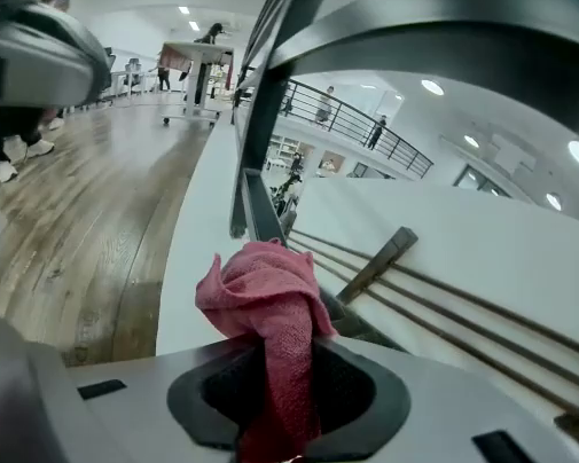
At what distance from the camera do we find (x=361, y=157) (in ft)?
16.499

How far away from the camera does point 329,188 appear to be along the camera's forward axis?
2742 mm

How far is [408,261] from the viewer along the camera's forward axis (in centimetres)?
142.3

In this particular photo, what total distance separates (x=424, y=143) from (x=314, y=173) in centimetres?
461.1

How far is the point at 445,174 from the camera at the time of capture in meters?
5.524

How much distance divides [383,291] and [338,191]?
5.054ft

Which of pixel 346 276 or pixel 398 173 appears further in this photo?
pixel 398 173

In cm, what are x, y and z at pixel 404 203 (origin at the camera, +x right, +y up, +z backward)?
(114.0, 29.9, -155.4)

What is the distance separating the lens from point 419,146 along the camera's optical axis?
5.419 m

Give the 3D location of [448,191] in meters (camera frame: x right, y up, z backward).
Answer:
(1.340, 0.365, -1.160)

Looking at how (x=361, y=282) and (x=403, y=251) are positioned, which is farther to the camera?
(x=361, y=282)

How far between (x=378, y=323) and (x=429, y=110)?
6895 millimetres

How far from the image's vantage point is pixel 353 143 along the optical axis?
4.630 metres

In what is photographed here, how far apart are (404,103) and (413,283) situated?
581.9 cm

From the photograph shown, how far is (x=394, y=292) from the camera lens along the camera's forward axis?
147.6 centimetres

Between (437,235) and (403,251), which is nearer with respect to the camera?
(437,235)

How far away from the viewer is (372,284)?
69.04 inches

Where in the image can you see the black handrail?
(479, 39)
